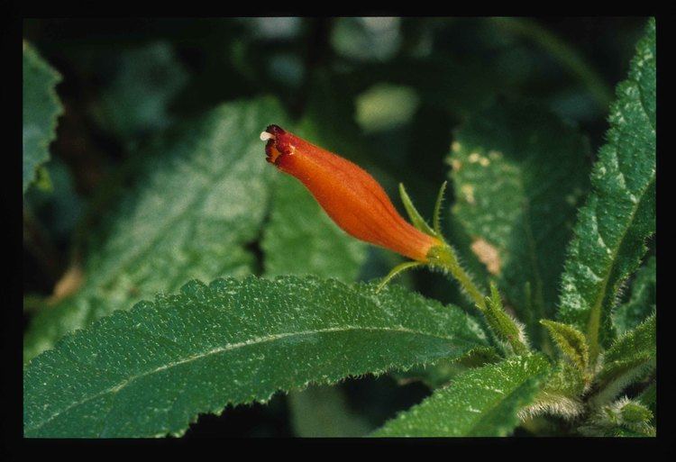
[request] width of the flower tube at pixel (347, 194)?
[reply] approximately 0.8 centimetres
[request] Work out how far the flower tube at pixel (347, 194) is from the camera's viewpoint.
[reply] approximately 15.1 centimetres
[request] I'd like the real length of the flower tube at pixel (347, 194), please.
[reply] approximately 2.9 centimetres
